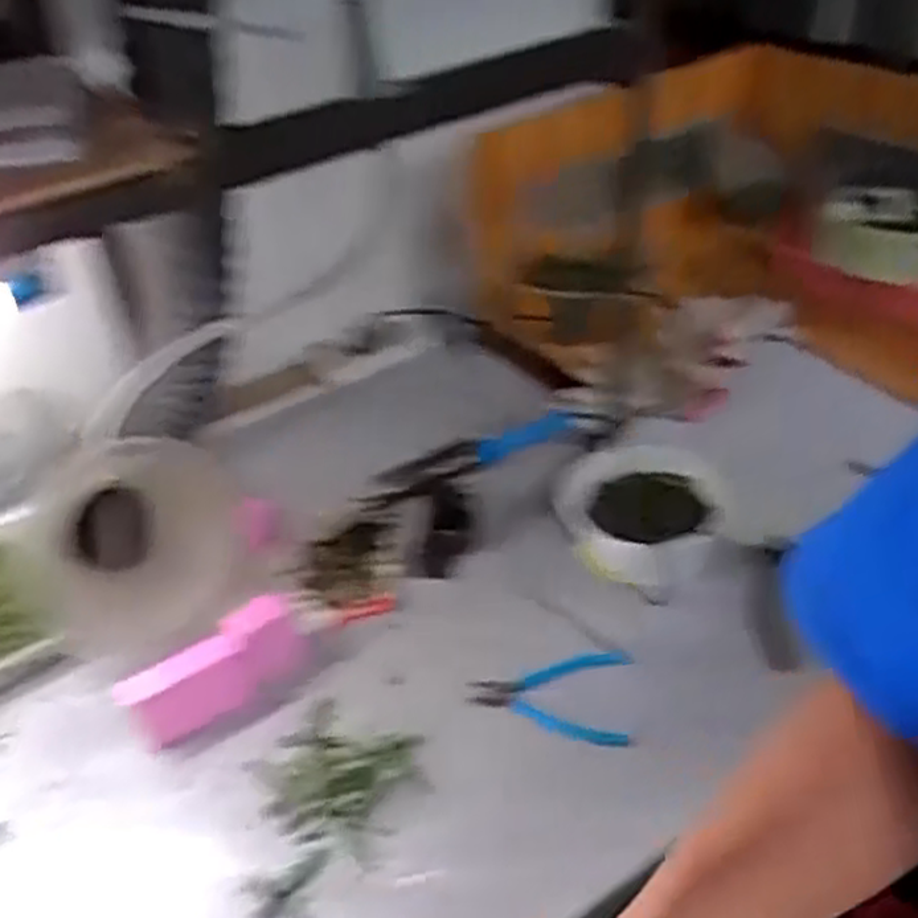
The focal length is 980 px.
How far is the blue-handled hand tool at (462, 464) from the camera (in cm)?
108.4
